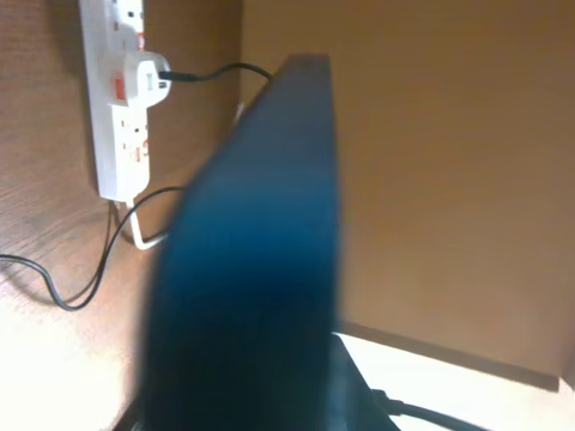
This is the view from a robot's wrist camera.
i need the depth for the spot at pixel (x=403, y=293)
In m, please.
0.837

camera distance: the spot at pixel (x=11, y=30) less than the spot at pixel (x=531, y=317)? (Y/N)
Y.

Camera distance of the spot at pixel (x=458, y=279)? In m, please.
0.785

